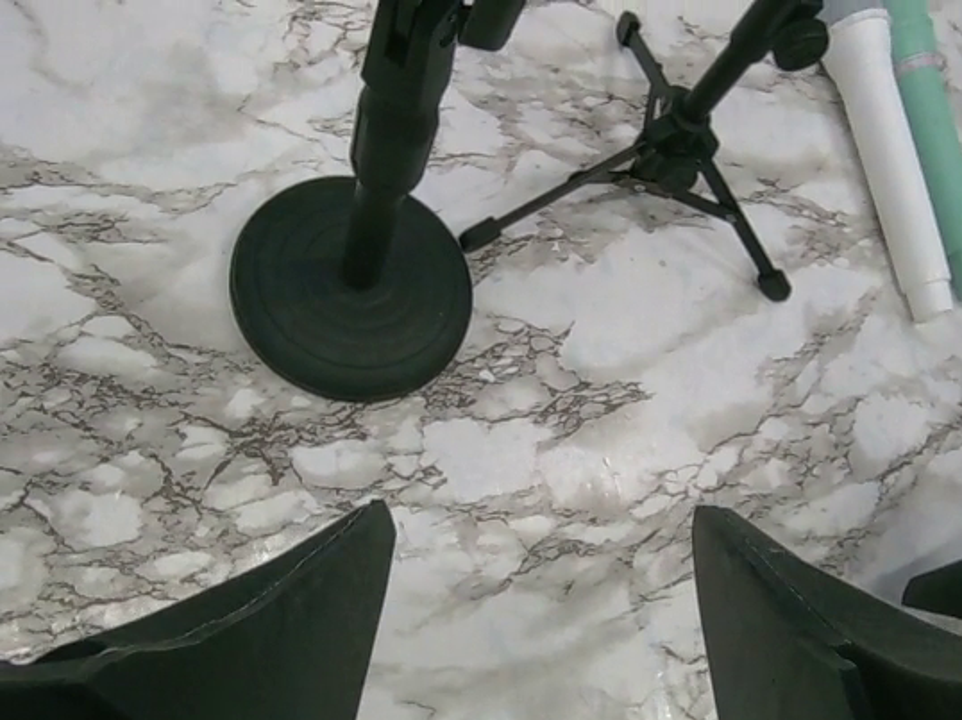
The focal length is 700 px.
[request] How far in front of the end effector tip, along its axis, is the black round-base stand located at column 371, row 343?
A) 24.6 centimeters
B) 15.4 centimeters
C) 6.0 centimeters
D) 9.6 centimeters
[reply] B
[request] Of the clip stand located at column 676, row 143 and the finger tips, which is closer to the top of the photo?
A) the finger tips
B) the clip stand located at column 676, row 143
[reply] B
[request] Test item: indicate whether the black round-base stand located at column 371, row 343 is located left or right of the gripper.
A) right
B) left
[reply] B
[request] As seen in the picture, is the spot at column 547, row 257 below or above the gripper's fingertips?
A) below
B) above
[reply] B
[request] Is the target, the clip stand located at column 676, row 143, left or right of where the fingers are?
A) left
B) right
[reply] B
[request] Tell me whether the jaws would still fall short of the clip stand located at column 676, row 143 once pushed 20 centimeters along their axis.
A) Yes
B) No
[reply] A
